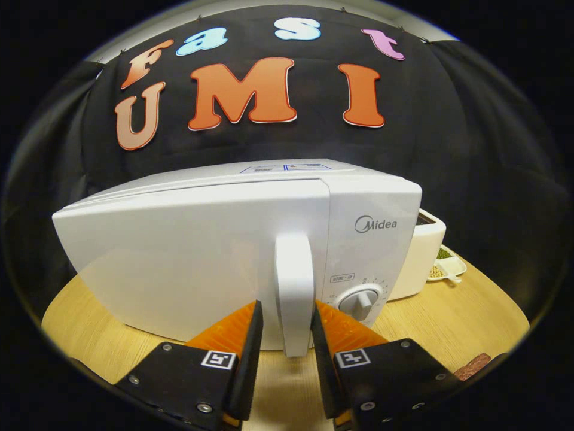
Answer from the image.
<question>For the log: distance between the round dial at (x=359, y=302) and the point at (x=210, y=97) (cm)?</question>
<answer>67.4</answer>
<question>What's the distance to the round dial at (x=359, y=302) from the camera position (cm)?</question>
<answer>13.1</answer>
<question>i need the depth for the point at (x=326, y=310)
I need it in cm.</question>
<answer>11.3</answer>
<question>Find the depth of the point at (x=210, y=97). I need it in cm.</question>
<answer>47.3</answer>
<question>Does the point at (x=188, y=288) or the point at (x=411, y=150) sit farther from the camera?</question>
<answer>point at (x=411, y=150)</answer>
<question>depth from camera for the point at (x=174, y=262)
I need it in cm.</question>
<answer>12.2</answer>
